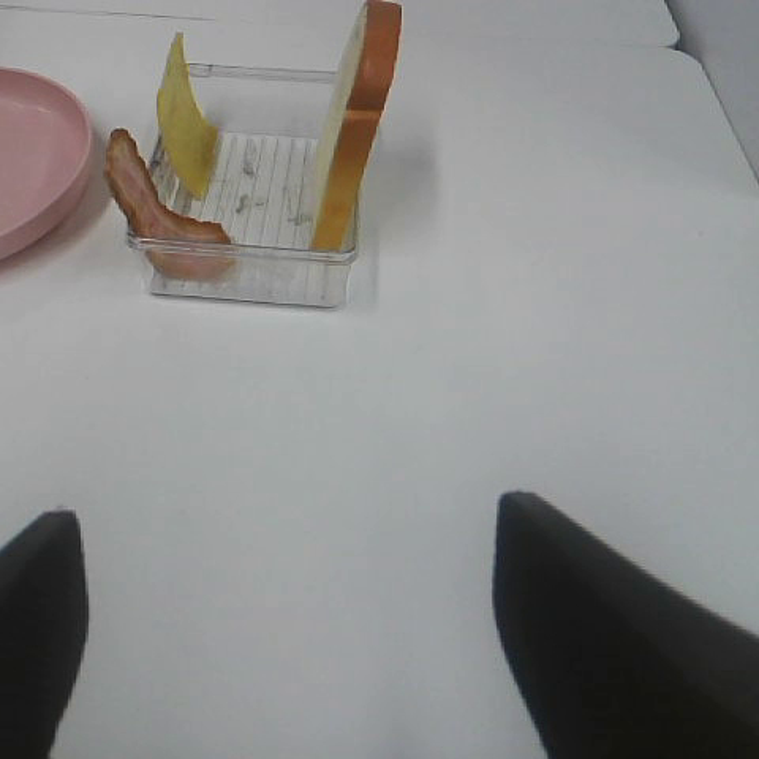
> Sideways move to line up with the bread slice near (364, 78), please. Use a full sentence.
The sideways correction needed to align the end effector with the bread slice near (364, 78) is 5.1 centimetres right.
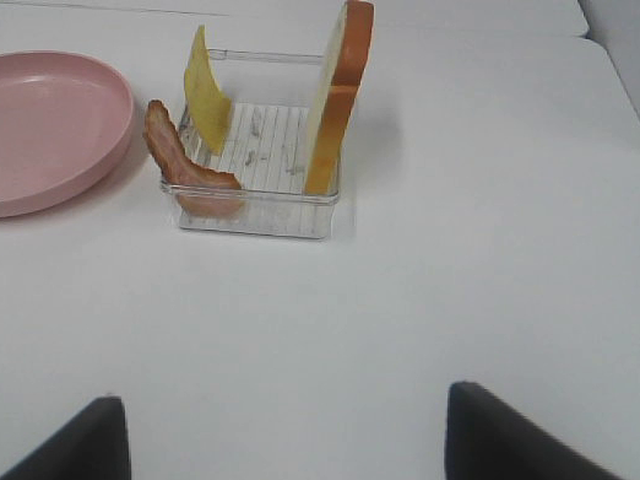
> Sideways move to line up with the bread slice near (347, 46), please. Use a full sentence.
The sideways correction needed to align the end effector with the bread slice near (347, 46) is 5.3 centimetres right.
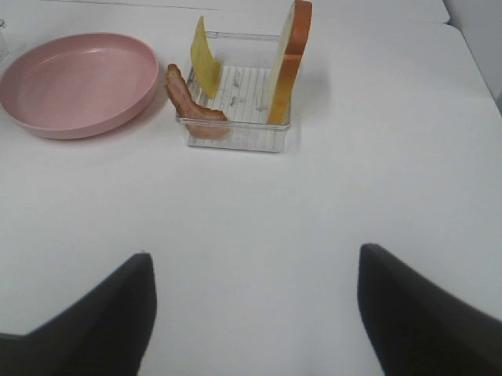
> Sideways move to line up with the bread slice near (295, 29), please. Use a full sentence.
The sideways correction needed to align the end effector with the bread slice near (295, 29) is 5.3 centimetres right.
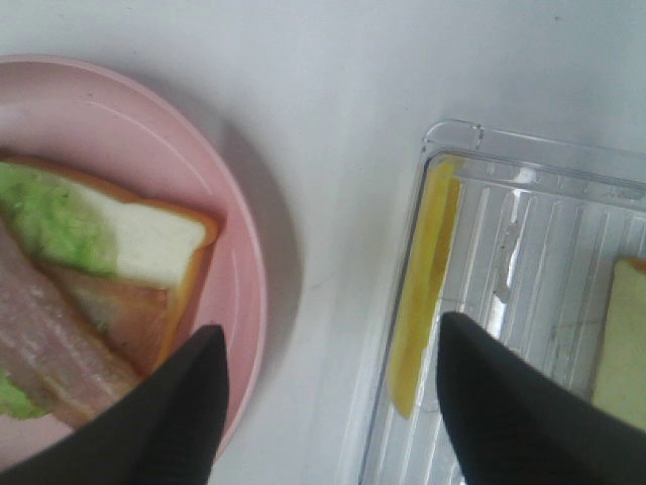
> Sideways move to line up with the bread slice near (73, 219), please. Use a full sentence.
The sideways correction needed to align the end effector with the bread slice near (73, 219) is 10.2 centimetres left.
